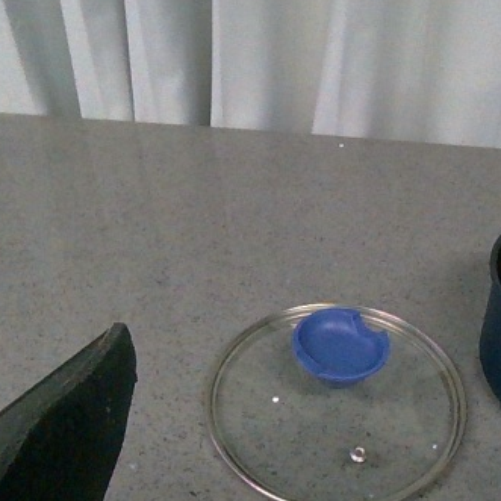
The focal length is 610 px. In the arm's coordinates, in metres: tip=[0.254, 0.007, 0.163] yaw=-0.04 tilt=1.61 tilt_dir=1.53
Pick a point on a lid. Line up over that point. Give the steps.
Lid: pixel (318, 444)
Going straight down, the gripper lands: below the picture
Gap right in the picture ≈ 0.001 m
Gap up in the picture ≈ 0.185 m
Picture right, in the arm's axes = (cos(yaw), sin(yaw)) = (cos(-0.04), sin(-0.04)) = (0.999, -0.040)
Picture up, in the arm's axes = (-sin(yaw), cos(yaw)) = (0.040, 0.999)
Move = gap right * picture right + gap up * picture up = 0.001 * (0.999, -0.040) + 0.185 * (0.040, 0.999) = (0.008, 0.185) m
Target = tip + move = (0.254, 0.007) + (0.008, 0.185) = (0.262, 0.192) m
Length of the move = sqrt(0.008^2 + 0.185^2) = 0.185 m
Lined up before the move (within 0.02 m)? 0.185 >= 0.02, so no
